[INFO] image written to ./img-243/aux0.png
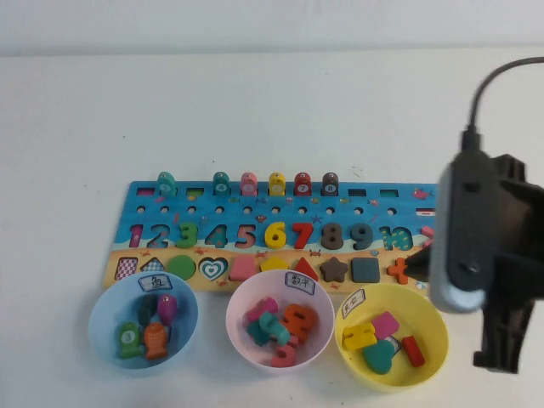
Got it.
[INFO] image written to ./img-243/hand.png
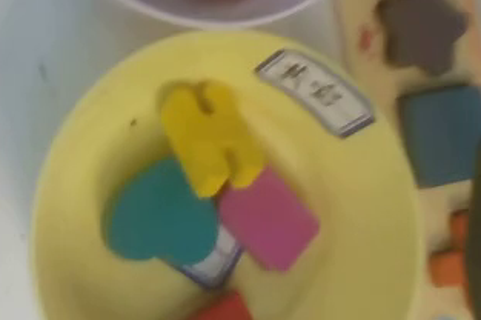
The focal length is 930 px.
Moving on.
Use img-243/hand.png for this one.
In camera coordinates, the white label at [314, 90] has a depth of 30.0 cm.
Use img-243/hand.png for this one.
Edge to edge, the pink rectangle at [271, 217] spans 2.9 cm.
